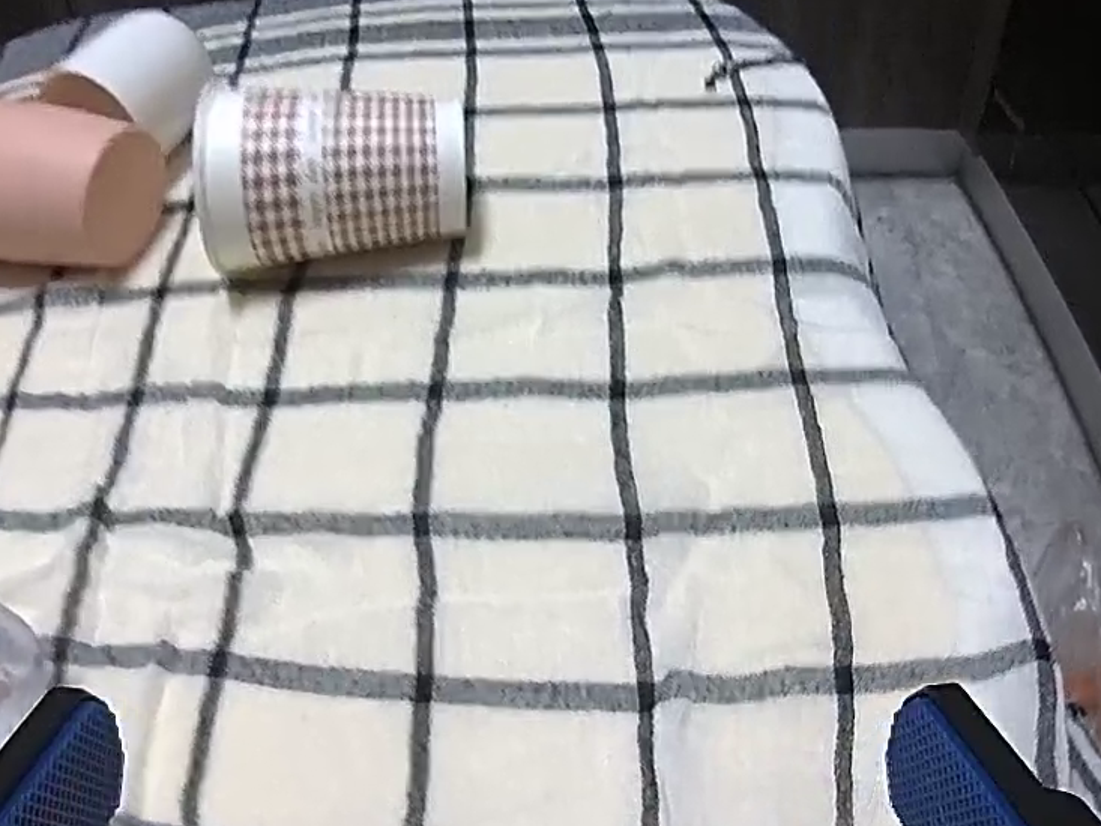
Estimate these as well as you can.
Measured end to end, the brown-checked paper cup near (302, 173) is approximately 9 cm.
